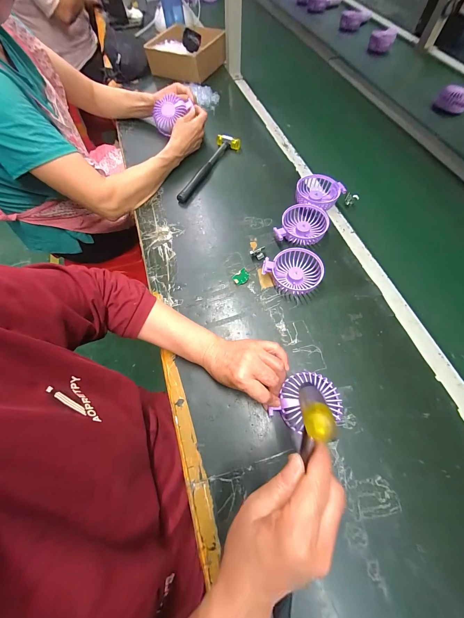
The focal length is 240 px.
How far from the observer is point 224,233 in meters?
0.52

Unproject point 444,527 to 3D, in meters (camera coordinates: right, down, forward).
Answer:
(0.260, 0.268, 0.293)

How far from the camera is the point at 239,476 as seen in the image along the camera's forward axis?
0.33 m

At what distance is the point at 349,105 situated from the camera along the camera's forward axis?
0.85 m

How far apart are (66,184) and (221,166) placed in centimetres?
35.1

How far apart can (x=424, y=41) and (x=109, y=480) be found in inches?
61.92

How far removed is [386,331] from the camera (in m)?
0.40

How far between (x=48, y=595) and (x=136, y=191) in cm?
59.8

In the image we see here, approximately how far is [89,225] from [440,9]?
139.4 cm

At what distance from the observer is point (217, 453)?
34.5cm

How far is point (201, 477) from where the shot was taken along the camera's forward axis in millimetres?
331

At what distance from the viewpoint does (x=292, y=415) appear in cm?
33.1

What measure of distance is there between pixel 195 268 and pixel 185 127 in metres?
0.36

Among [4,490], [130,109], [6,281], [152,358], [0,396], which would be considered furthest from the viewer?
[152,358]

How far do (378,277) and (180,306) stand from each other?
1.227 feet

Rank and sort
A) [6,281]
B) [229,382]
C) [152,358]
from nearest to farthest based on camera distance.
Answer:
[6,281] < [229,382] < [152,358]

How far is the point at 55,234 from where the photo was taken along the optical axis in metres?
0.65

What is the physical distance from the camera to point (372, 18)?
0.98 metres

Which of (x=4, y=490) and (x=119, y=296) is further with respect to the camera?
(x=119, y=296)

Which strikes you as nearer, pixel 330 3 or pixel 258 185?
pixel 258 185

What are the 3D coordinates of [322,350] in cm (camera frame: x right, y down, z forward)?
(15.1, 7.0, 39.7)

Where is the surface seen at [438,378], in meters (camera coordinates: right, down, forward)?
(0.316, 0.107, 0.367)

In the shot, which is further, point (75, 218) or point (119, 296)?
point (75, 218)
